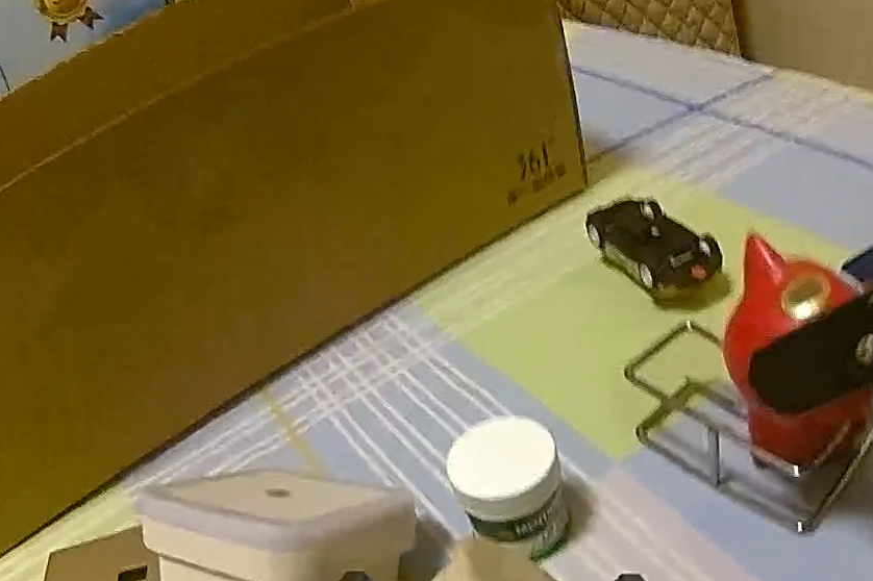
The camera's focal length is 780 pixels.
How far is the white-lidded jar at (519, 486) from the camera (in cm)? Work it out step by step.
True span ~ 2.9 cm
Endpoints: (459, 499), (562, 478)
Span in the image = sqrt((562 - 459)**2 + (499 - 478)**2) = 105 px
Depth = focal length * true span / span in the image = 780 * 2.9 / 105 = 21.5 cm
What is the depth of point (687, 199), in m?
0.356
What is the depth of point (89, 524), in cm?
27.7
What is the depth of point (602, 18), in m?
0.816
